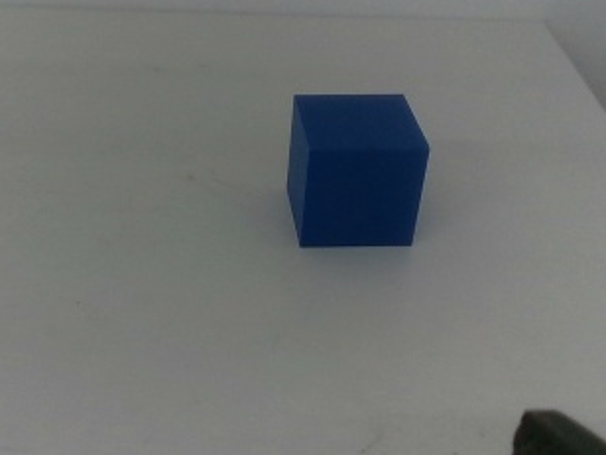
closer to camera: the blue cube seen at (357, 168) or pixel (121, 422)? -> pixel (121, 422)
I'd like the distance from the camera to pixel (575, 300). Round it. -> 39cm
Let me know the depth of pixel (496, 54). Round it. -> 60cm
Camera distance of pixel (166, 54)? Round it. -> 56cm
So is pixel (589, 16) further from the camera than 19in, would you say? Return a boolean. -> true
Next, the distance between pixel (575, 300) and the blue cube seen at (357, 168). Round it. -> 11cm
